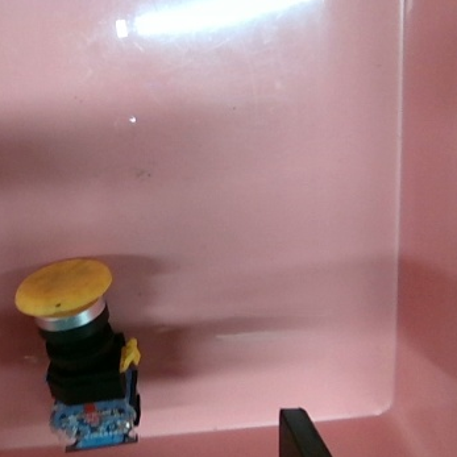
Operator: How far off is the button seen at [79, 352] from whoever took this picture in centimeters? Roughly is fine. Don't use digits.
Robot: twenty-two centimetres
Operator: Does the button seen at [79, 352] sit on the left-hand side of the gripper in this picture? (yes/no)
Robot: yes
